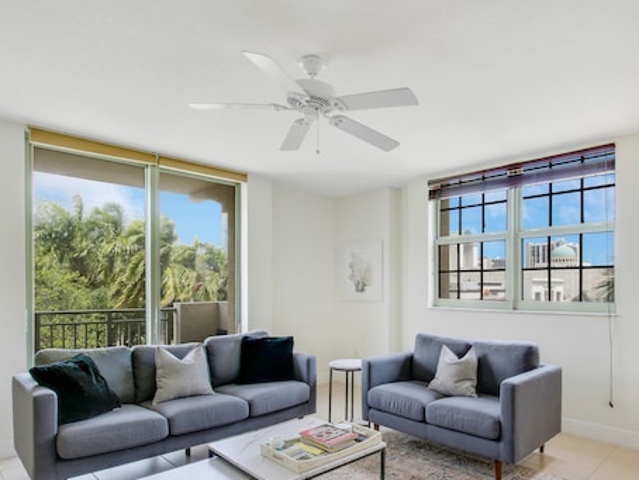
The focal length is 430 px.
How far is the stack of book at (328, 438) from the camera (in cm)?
233.6
